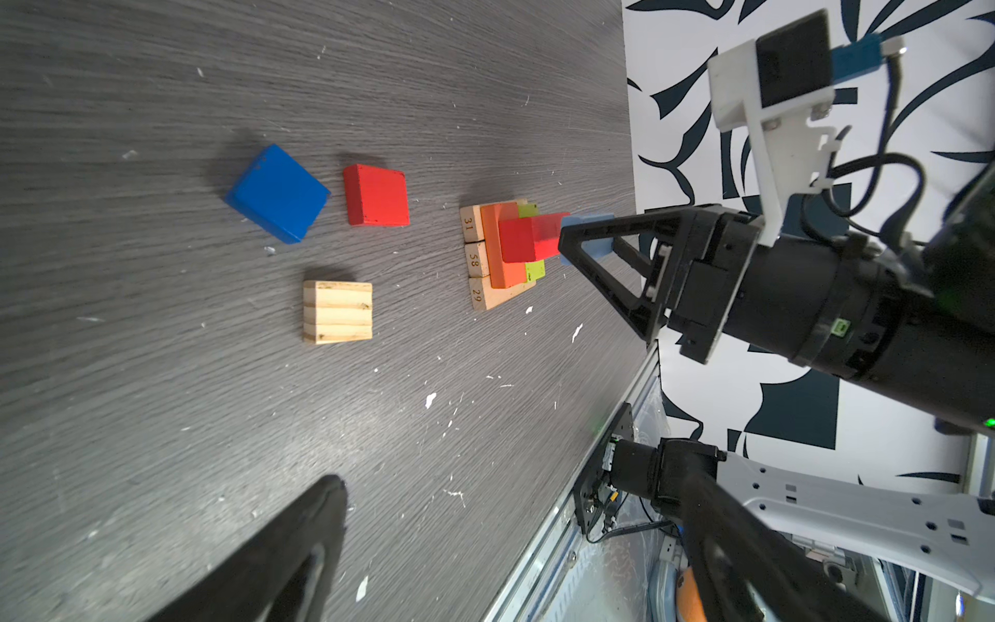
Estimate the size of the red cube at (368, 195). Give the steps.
Physical size ≈ 3.2 cm
Opposite edges: (346, 198), (405, 192)
Size in the image = √((405 − 346)² + (198 − 192)²) = 59 px
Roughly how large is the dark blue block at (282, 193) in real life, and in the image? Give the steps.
Physical size ≈ 3.1 cm
Opposite edges: (258, 224), (303, 168)
Size in the image = √((303 − 258)² + (224 − 168)²) = 72 px
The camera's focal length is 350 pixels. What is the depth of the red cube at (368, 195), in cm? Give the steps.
Depth = focal length × physical size ÷ size in the image = 350 × 3.2 ÷ 59 = 19.0 cm
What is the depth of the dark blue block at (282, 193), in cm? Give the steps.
Depth = focal length × physical size ÷ size in the image = 350 × 3.1 ÷ 72 = 15.1 cm
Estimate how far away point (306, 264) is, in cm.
17.7
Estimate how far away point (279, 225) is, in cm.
15.4
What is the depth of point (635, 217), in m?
0.186
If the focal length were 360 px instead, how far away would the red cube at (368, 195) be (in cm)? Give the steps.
Depth = focal length × physical size ÷ size in the image = 360 × 3.2 ÷ 59 = 19.5 cm
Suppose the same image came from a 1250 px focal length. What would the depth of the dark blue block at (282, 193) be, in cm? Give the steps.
Depth = focal length × physical size ÷ size in the image = 1250 × 3.1 ÷ 72 = 53.8 cm
